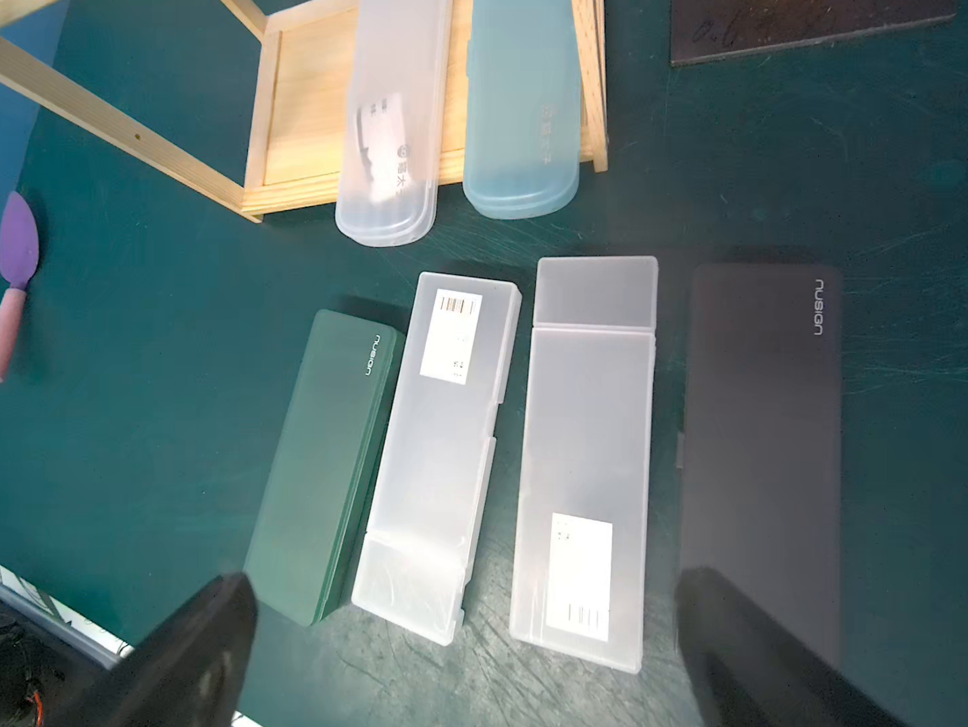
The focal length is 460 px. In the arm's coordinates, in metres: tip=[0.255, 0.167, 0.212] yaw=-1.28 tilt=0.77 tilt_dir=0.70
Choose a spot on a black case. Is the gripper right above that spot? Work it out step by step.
Black case: at (762, 420)
Going straight down, the gripper lands at: (567, 521)
Error right in the picture ≈ 0.102 m
Error up in the picture ≈ 0.051 m
Picture right, in the arm's axes = (cos(yaw), sin(yaw)) = (cos(-1.28), sin(-1.28)) = (0.287, -0.958)
Picture up, in the arm's axes = (-sin(yaw), cos(yaw)) = (0.958, 0.287)
Move = error right × picture right + error up × picture up = 0.102 × (0.287, -0.958) + 0.051 × (0.958, 0.287) = (0.078, -0.083) m
New position = tip + move = (0.255, 0.167) + (0.078, -0.083) = (0.333, 0.084) m
Distance to move = √(0.078² + (-0.083)²) = 0.114 m
Lined up (within 0.02 m)? 0.114 ≥ 0.02, so no
